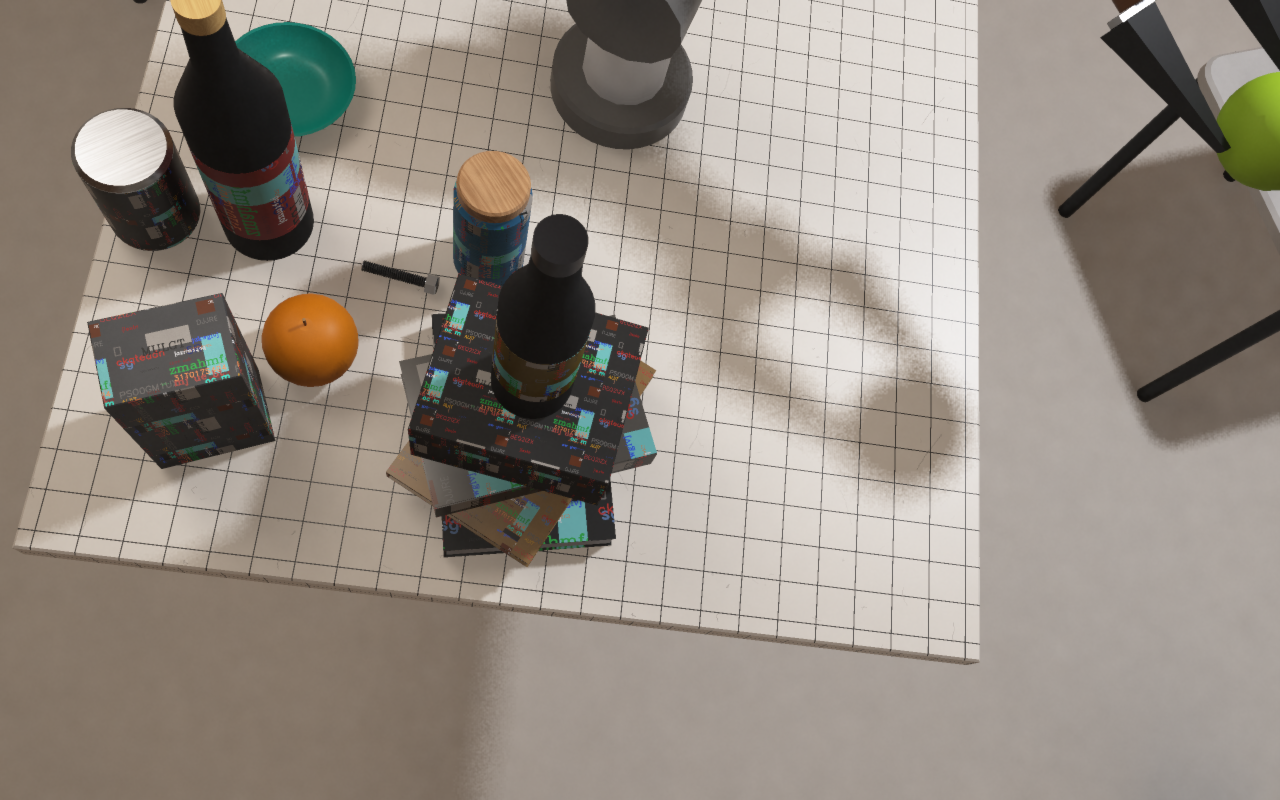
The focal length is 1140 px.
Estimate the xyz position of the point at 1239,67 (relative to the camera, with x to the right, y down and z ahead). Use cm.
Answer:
(92.2, -51.1, 175.0)

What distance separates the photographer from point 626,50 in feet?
3.069

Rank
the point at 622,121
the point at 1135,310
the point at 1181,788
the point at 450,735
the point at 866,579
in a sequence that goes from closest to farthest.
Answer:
the point at 866,579
the point at 622,121
the point at 450,735
the point at 1181,788
the point at 1135,310

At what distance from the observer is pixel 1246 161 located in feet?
2.602

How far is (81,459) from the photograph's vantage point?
2.954 ft

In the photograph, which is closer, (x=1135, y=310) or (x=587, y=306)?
(x=587, y=306)

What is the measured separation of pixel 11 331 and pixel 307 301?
3.759 feet

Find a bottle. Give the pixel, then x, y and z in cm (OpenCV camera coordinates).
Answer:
(543,322), at (-5.7, -4.6, 66.9)

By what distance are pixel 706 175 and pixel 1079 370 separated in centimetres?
125.1

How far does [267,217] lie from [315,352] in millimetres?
117

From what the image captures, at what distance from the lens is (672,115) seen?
1.045 meters

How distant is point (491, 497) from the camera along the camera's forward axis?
875 millimetres

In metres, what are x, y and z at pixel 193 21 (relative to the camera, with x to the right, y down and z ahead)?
(-0.276, -0.234, 0.703)

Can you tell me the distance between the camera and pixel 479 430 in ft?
2.658

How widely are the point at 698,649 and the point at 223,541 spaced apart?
1038 mm

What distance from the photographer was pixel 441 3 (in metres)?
1.083

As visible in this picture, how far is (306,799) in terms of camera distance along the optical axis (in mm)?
1647

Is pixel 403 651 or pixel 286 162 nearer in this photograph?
pixel 286 162
